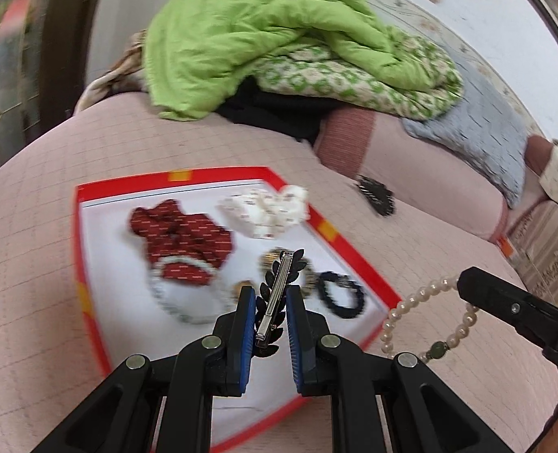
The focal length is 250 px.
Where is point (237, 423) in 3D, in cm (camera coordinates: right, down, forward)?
(-2.7, 13.5, 13.0)

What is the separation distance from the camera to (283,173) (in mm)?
425

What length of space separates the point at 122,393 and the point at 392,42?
2.761 ft

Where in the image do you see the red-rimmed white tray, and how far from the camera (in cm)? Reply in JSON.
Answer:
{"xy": [200, 173], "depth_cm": 29.7}

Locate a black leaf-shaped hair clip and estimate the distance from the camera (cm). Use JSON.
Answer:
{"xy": [278, 282], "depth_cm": 13.2}

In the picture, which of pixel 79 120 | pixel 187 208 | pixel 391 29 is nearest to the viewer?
pixel 187 208

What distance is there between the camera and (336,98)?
1.705 feet

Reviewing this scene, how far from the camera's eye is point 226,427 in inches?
4.93

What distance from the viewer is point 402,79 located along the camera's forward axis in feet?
1.56

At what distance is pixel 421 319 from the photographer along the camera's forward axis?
0.925ft

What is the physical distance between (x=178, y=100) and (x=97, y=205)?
0.948ft

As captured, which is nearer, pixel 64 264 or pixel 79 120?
pixel 64 264

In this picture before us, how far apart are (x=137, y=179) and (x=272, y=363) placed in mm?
231

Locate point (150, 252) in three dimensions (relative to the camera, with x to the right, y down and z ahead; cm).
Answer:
(-10.3, 2.1, 18.0)

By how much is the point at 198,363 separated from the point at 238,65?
0.57m

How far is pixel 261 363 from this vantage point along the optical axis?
17.1 cm

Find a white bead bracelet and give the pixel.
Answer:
(184, 307)

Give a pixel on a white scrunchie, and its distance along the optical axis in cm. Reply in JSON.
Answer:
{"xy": [269, 211], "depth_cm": 26.7}

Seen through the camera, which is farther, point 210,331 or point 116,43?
point 116,43

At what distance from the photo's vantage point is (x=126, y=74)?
1.451 ft

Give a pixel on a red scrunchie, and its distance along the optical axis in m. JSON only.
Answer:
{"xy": [184, 238], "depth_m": 0.205}

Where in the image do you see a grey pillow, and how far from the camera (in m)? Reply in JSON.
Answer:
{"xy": [472, 132], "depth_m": 0.533}

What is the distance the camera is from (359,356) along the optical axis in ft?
0.23
